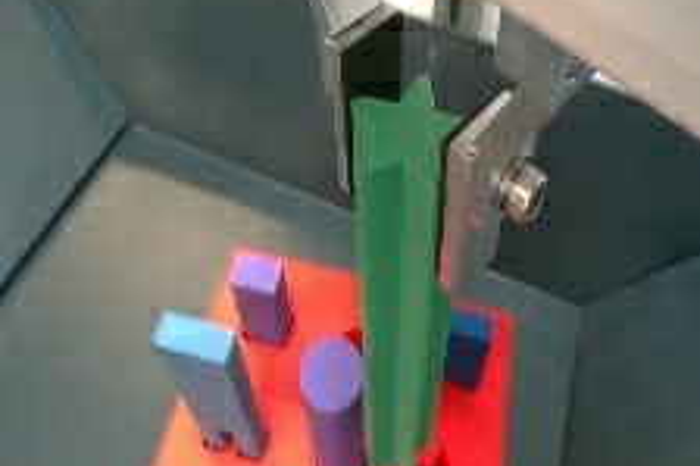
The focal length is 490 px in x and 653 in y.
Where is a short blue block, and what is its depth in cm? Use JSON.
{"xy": [207, 364], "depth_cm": 25.1}
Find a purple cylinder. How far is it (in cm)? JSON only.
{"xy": [332, 373], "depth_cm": 24.7}
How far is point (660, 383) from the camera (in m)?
0.354
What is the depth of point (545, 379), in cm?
42.0
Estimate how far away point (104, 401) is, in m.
0.394
